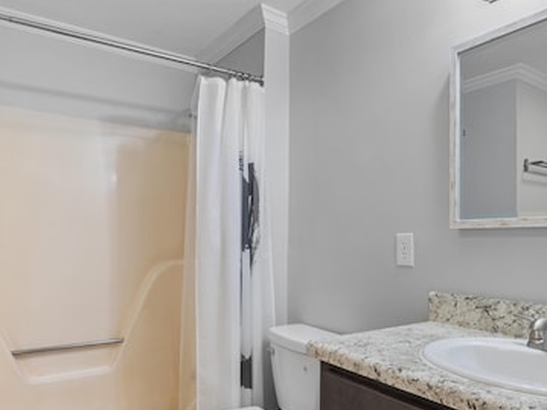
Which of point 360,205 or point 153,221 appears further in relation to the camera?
point 153,221

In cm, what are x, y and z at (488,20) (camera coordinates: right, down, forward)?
(67, -57, 138)

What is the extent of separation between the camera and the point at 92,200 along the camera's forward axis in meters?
2.48

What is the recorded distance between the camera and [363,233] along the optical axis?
1.79 m

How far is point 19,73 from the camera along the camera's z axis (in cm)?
245

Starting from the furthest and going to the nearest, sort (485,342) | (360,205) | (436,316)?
(360,205) → (436,316) → (485,342)

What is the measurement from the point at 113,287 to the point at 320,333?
4.11 ft

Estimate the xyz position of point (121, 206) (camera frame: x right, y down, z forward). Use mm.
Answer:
(-844, 18, 2538)

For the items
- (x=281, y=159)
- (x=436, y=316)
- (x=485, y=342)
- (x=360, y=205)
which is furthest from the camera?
(x=281, y=159)

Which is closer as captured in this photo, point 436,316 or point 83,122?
point 436,316

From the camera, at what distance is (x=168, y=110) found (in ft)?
9.41

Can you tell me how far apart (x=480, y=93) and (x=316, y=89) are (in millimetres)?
883

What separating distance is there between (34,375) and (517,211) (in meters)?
2.28

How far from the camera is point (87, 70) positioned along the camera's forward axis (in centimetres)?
263

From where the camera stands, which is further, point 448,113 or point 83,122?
point 83,122

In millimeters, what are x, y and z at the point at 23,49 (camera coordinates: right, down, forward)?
(-1295, -800, 2470)

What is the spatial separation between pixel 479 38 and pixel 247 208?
1128 mm

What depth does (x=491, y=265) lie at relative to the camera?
4.28 feet

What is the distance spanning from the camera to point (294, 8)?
2219mm

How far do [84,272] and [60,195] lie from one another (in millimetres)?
420

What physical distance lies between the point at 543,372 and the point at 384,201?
85 centimetres

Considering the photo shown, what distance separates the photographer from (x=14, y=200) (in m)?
2.30

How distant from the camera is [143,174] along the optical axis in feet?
8.52
